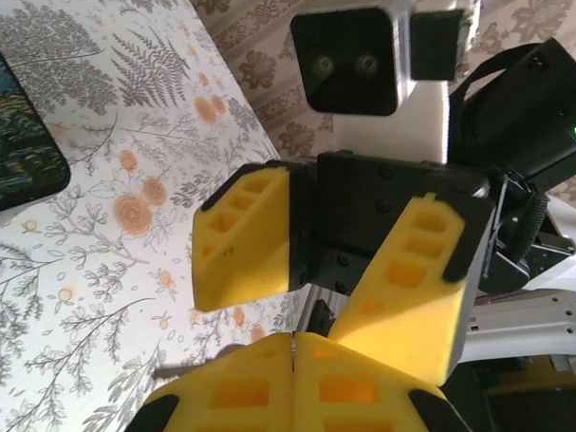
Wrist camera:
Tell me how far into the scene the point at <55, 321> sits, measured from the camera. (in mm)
251
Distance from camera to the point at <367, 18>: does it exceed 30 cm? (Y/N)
N
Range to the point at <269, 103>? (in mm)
673
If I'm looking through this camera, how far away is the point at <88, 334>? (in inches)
10.5
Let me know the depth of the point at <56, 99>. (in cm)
31.0
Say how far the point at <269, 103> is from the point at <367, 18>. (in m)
0.572
